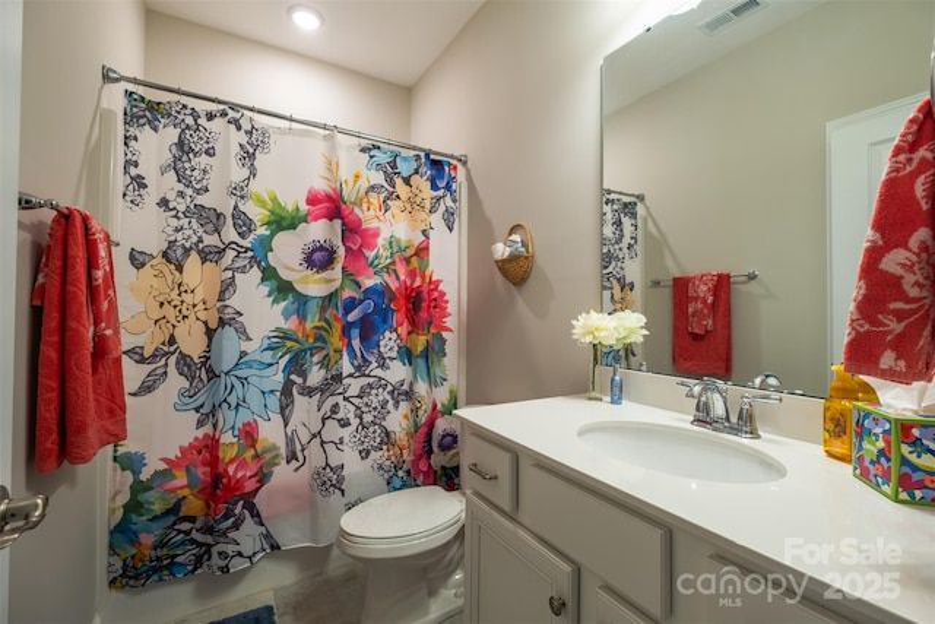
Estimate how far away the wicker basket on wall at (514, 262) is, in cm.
159.3
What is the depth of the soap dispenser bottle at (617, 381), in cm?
117.3
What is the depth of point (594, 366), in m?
1.25
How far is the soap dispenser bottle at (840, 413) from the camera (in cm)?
73.8
